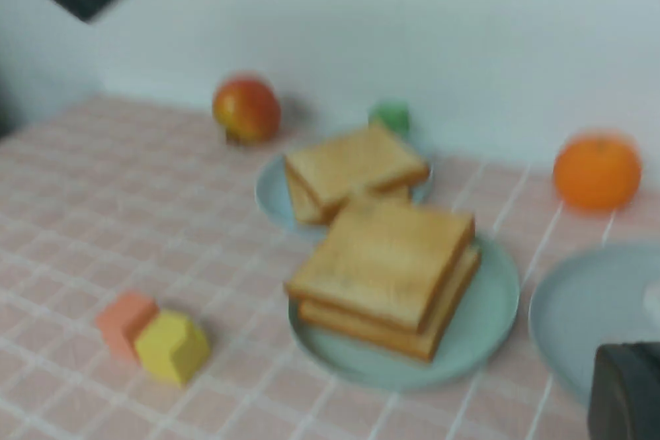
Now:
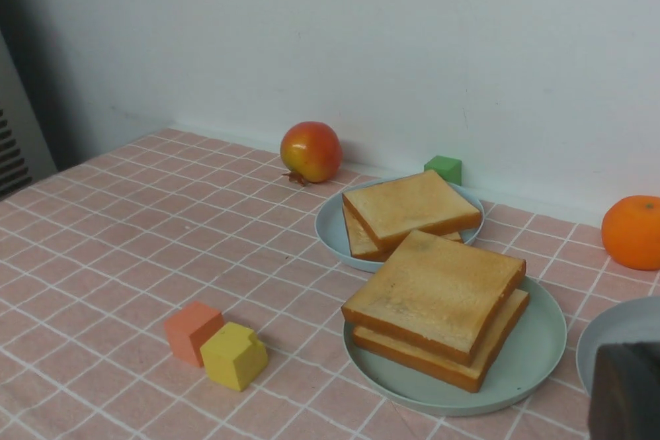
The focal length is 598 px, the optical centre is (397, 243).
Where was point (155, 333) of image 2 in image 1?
[88, 328]
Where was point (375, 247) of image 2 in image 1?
[319, 212]
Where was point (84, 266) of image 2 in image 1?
[9, 258]
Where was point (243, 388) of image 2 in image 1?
[185, 381]
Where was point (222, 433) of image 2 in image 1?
[165, 433]
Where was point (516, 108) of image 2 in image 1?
[458, 47]
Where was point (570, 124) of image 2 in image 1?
[516, 62]
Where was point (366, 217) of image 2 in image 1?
[306, 181]
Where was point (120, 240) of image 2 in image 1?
[46, 224]
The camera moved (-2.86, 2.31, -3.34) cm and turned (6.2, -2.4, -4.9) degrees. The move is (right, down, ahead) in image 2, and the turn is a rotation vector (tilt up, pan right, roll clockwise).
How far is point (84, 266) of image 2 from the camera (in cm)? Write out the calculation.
Same point in image 1: (9, 258)
Lens distortion: small
Corrected for the turn = (9, 258) rotated by (-6.2, 2.4, 4.9) degrees = (39, 290)
Disparity in x = 39 - 84 = -45 px
Pixels from centre = 39 - 397 = -358 px
Depth = (focal length · move right - pixels from centre · move ahead) / disparity = (598 · (-2.86) - (-358) · (-3.34)) / (-45) = (-1710.28 - 1195.72) / (-45) = -2906 / (-45) = 64.6 cm
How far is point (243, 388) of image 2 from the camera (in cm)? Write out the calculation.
Same point in image 1: (185, 381)
Lens distortion: small
Corrected for the turn = (185, 381) rotated by (-6.2, 2.4, 4.9) degrees = (193, 430)
Disparity in x = 193 - 243 = -50 px
Pixels from centre = 193 - 397 = -204 px
Depth = (focal length · move right - pixels from centre · move ahead) / disparity = (598 · (-2.86) - (-204) · (-3.34)) / (-50) = (-1710.28 - 681.36) / (-50) = -2391.64 / (-50) = 47.8 cm
